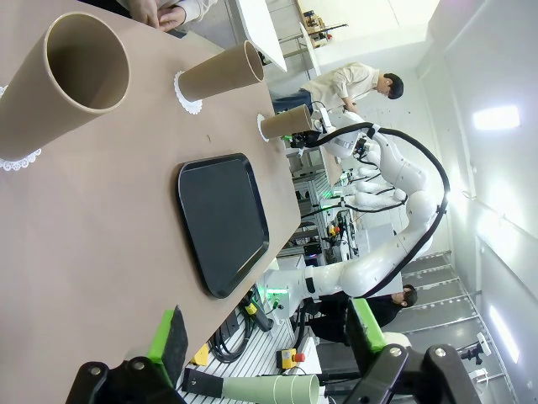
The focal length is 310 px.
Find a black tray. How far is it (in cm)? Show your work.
Position in the image: (221, 208)
Opposite edges: (208, 159), (240, 280)
Size in pixels = √((240 − 208)² + (280 − 159)²) = 125 px
Actual size ≈ 26.1 cm
Distance = focal length × actual size ÷ size in pixels = 310 × 26.1 ÷ 125 = 64.7 cm
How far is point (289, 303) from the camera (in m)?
1.074
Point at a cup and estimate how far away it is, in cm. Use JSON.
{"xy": [71, 79], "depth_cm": 22.7}
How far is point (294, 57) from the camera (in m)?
3.775
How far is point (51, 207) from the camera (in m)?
0.279
